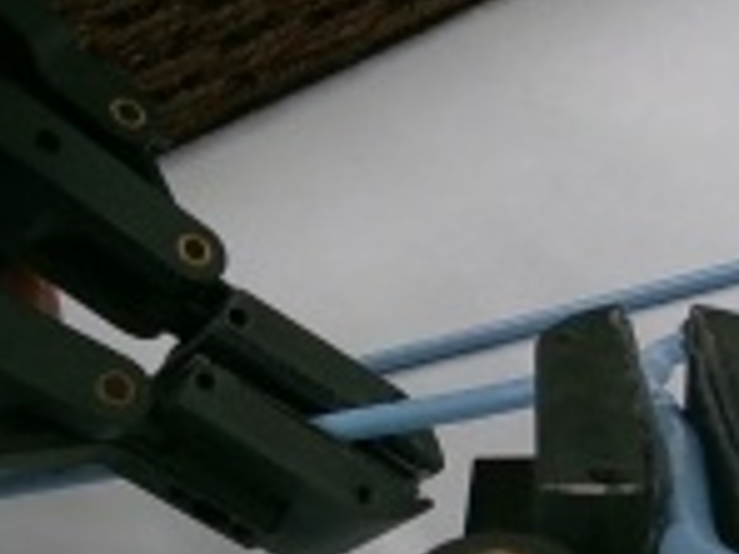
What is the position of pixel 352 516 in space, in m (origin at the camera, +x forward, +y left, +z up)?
(0.151, 0.002, -0.033)

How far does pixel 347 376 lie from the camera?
0.520ft

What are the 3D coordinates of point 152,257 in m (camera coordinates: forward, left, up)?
(0.156, 0.029, 0.002)

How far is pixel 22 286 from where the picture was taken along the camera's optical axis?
171 millimetres

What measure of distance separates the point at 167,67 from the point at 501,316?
12.7cm

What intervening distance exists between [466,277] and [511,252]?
1.3 centimetres

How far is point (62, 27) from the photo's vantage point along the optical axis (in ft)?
0.536

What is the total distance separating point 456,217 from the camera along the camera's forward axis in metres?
0.272

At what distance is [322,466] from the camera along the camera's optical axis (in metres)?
0.149

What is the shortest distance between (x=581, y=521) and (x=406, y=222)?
0.205m

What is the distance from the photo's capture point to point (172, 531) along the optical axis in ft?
0.727

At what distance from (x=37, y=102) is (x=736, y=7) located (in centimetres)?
22.1

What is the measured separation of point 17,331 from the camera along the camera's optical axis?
0.456ft

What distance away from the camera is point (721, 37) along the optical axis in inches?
11.83

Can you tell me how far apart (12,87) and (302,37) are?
17.7 centimetres

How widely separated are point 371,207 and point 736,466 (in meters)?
0.210

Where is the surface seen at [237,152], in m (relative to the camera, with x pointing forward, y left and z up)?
(0.321, 0.035, 0.035)

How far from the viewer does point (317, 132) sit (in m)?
0.318
